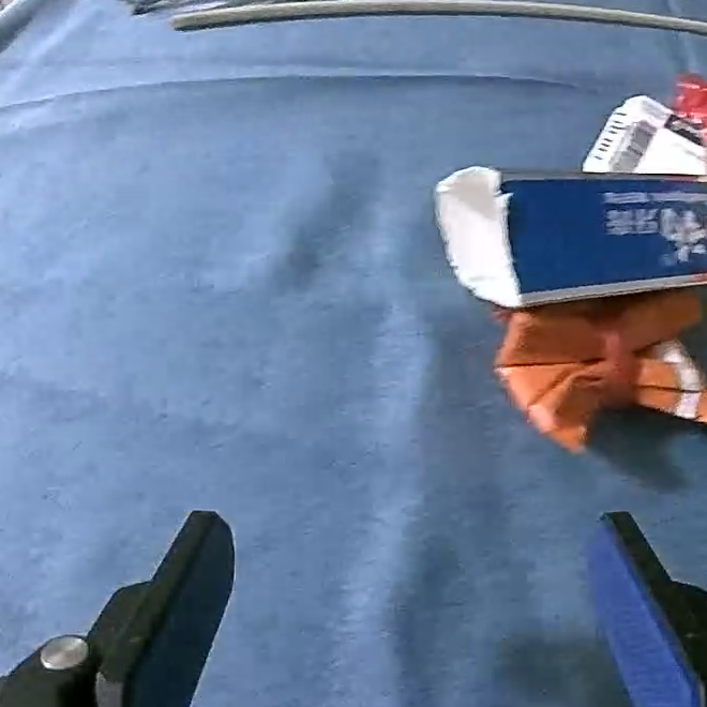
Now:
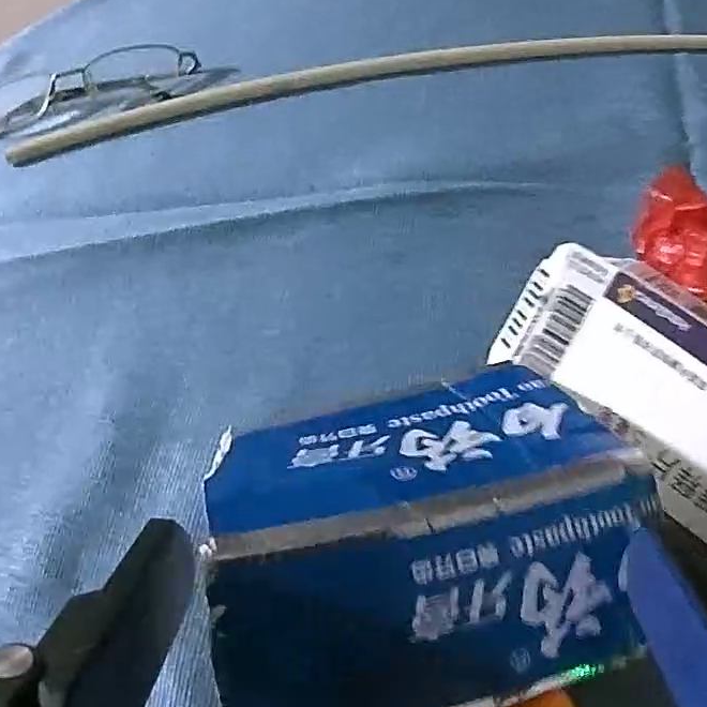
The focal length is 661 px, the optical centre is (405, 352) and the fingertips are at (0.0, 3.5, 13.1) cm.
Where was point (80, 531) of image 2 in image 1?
[316, 233]
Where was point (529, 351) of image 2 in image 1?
[619, 161]
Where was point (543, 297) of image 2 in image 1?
[624, 128]
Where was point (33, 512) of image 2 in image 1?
[266, 225]
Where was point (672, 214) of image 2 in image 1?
[700, 95]
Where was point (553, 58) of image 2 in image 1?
[594, 21]
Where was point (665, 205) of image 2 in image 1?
[695, 90]
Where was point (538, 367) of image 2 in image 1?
[622, 172]
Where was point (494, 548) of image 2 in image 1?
[646, 197]
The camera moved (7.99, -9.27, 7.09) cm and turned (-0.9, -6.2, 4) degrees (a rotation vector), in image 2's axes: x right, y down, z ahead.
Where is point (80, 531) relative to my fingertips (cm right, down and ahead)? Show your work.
In image 1: (316, 233)
Lens distortion: too large to triangulate
Estimated depth ≈ 16.1 cm
Right of the camera ≈ -8.9 cm
Down from the camera ≈ 4.9 cm
Offset = (right, down, depth) − fingertips = (-8.9, 4.9, 16.1) − (0.0, 3.5, 13.1) = (-8.9, 1.4, 3.0) cm
Between the fingers? no
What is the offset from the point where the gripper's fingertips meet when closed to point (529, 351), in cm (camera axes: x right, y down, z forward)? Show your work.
In image 1: (619, 161)
Lens distortion: too large to triangulate
Estimated depth ≈ 17.6 cm
Right of the camera = (x − centre x) × depth / focal length = (529 − 405) × 17.6 / 661 = 3.3 cm
Down from the camera = (y − centre y) × depth / focal length = (351 − 352) × 17.6 / 661 = 0.0 cm
Offset = (right, down, depth) − fingertips = (3.3, 0.0, 17.6) − (0.0, 3.5, 13.1) = (3.3, -3.5, 4.5) cm
Between the fingers? no
